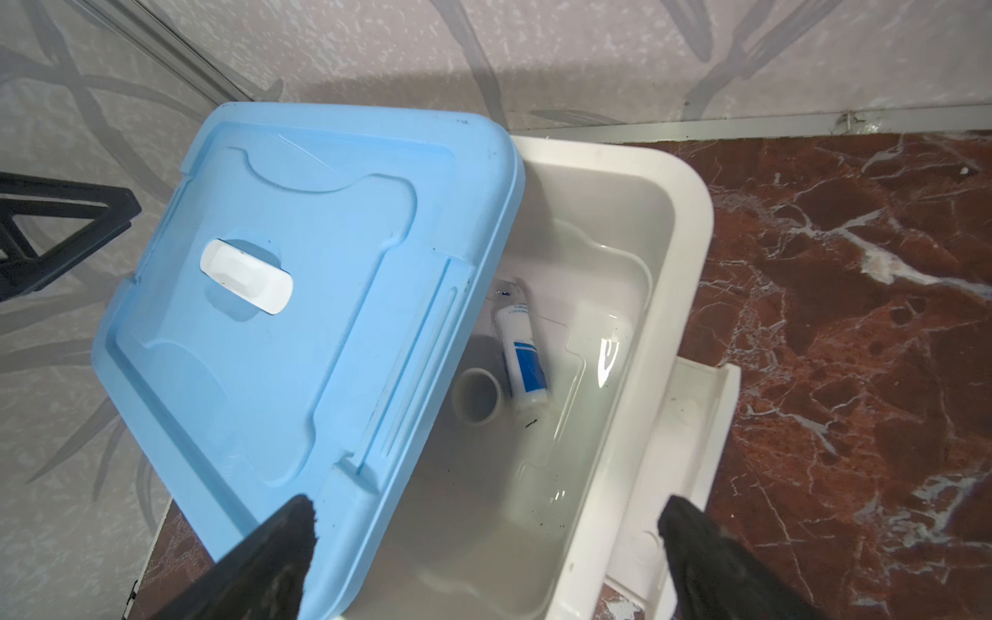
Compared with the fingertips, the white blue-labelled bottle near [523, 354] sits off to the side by 37 mm right.
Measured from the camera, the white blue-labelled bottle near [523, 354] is 294 mm away.
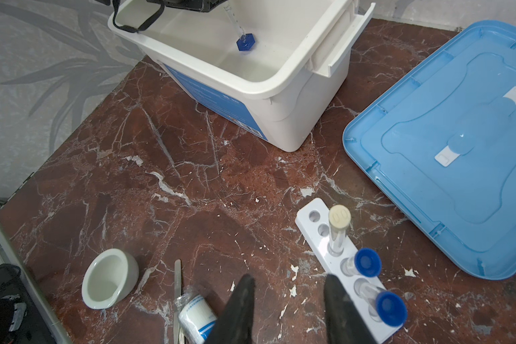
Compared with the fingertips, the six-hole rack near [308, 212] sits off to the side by 31 mm right.
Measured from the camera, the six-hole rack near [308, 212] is 276 mm away.
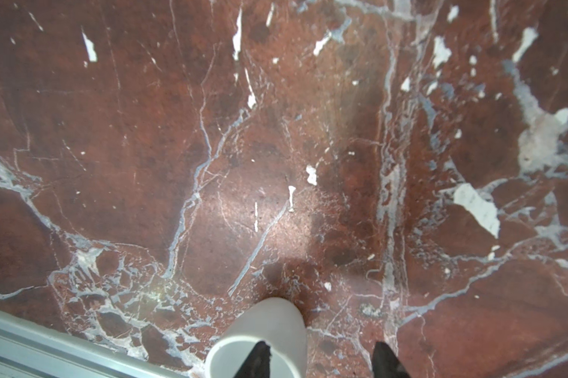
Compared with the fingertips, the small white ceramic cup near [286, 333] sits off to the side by 13 mm left.
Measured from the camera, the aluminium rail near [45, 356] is 195 mm away.
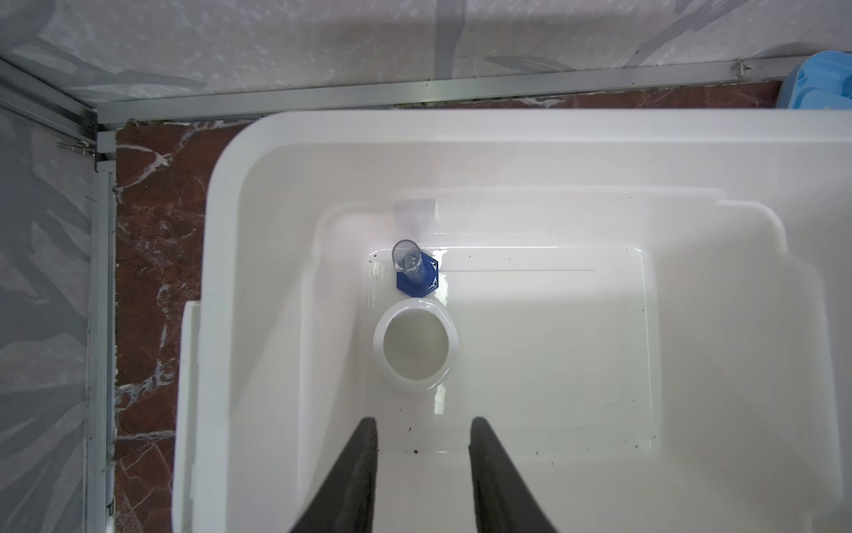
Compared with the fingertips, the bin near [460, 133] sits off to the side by 16 mm right.
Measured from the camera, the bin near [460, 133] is 119 mm away.
